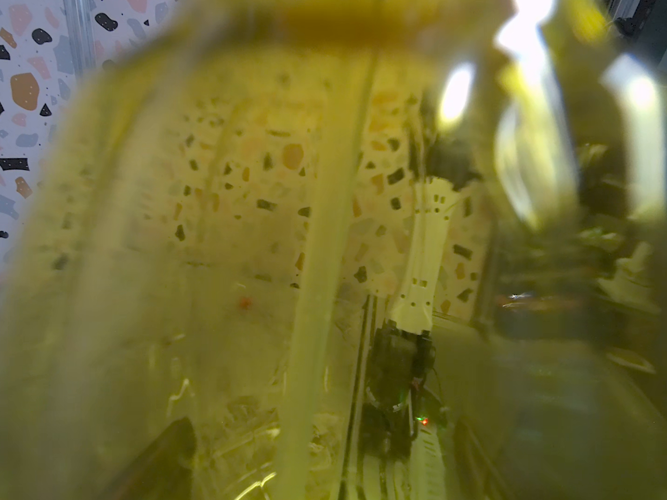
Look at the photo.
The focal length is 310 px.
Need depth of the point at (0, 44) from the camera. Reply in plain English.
The distance between the lens and the point at (0, 44) is 561 mm.
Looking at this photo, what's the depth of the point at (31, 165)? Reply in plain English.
The camera's distance to the point at (31, 165) comes out to 645 mm.
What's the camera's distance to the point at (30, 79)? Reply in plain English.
The point at (30, 79) appears at a camera distance of 615 mm.
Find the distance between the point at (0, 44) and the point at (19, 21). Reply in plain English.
The straight-line distance between the point at (0, 44) and the point at (19, 21) is 58 mm.
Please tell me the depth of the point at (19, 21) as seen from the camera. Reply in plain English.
The camera sees the point at (19, 21) at a depth of 580 mm.
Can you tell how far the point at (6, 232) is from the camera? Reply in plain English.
Relative to the camera, the point at (6, 232) sits at a depth of 625 mm.
